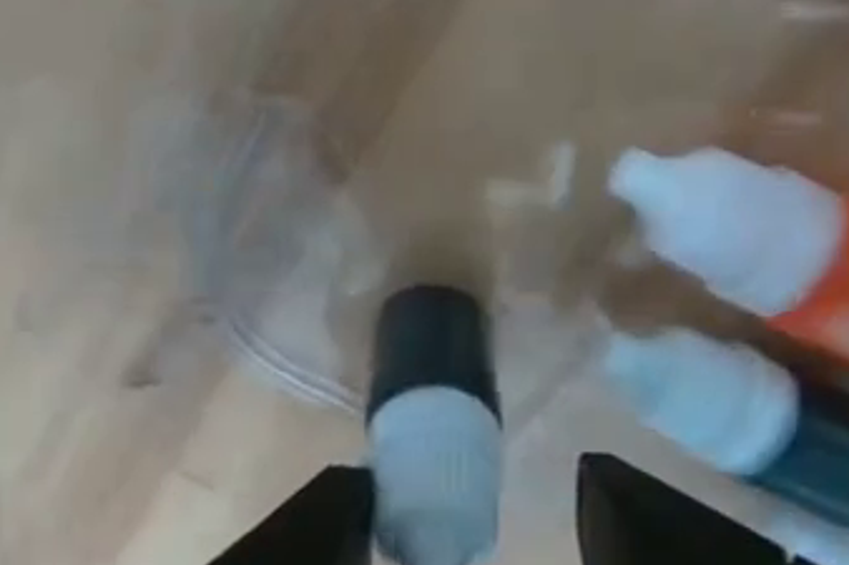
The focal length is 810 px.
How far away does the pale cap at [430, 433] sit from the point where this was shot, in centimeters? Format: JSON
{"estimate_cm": 10}
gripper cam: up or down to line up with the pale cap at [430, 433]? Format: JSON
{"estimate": "up"}
